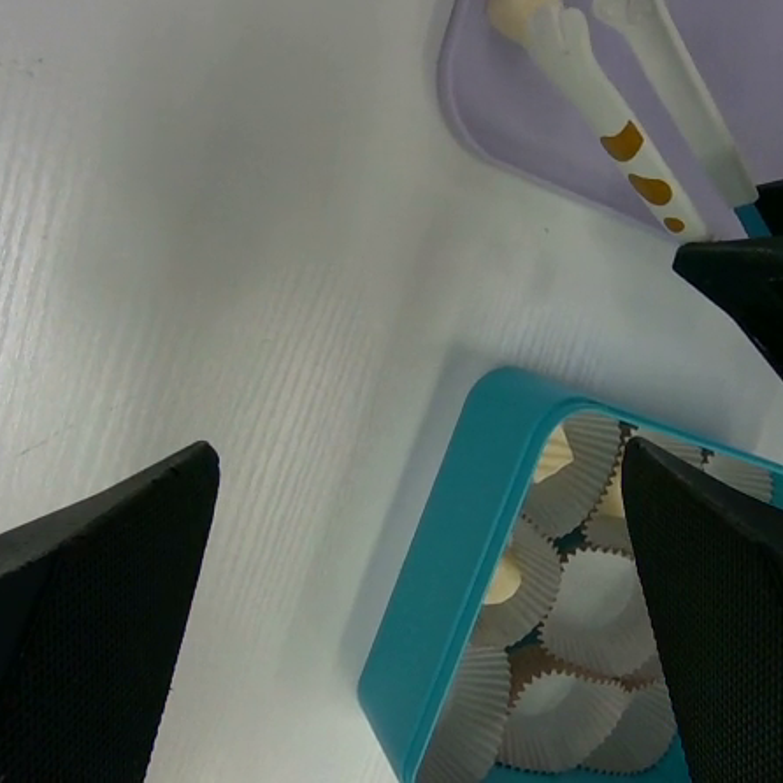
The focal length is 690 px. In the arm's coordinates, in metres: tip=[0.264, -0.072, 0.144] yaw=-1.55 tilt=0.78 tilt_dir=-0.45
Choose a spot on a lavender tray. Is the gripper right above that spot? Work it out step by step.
Lavender tray: at (768, 11)
Where the gripper would land: (274, 349)
Gap right in the picture ~ 0.244 m
Gap up in the picture ~ 0.149 m
Picture right, in the arm's axes = (cos(yaw), sin(yaw)) = (cos(-1.55), sin(-1.55)) = (0.021, -1.000)
Picture up, in the arm's axes = (-sin(yaw), cos(yaw)) = (1.000, 0.021)
Move = gap right * picture right + gap up * picture up = 0.244 * (0.021, -1.000) + 0.149 * (1.000, 0.021) = (0.154, -0.241) m
Target = tip + move = (0.264, -0.072) + (0.154, -0.241) = (0.418, -0.313) m
Length of the move = sqrt(0.154**2 + (-0.241)**2) = 0.286 m
Lined up (within 0.02 m)? 0.286 >= 0.02, so no
